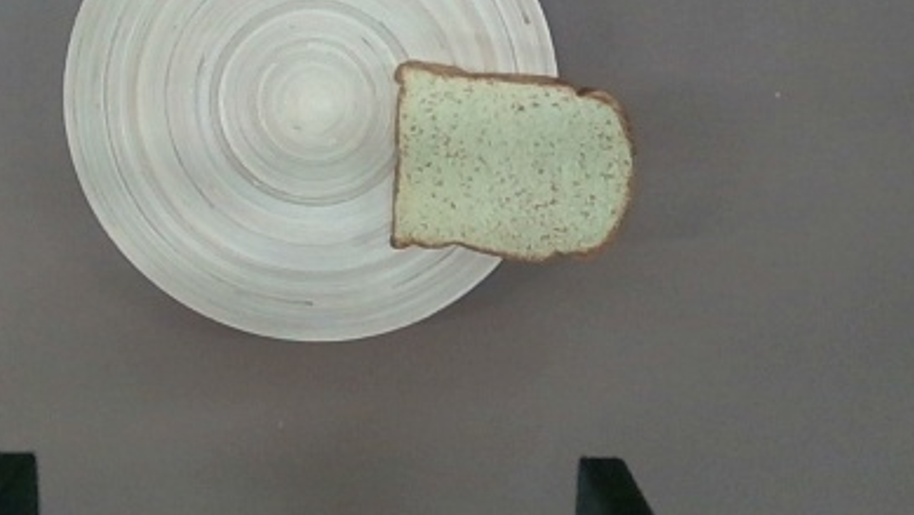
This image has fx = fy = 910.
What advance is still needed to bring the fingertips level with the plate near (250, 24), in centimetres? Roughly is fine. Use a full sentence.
The remaining forward travel before the fingers are even with the plate near (250, 24) is 41 centimetres.
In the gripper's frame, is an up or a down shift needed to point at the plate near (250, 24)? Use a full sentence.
For pointing at the plate near (250, 24), the required vertical shift in the gripper frame is up.
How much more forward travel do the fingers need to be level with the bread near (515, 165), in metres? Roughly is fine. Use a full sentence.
In the pointing direction, the distance still to close between the jaws and the bread near (515, 165) is 0.37 metres.
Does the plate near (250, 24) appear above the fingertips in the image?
Yes.
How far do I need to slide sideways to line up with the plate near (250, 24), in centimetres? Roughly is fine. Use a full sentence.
Seen from the wrist camera, the plate near (250, 24) is offset from the fingertips by 6 centimetres left.
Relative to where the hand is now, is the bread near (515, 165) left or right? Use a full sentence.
The side of the gripper that the bread near (515, 165) is on is the right.
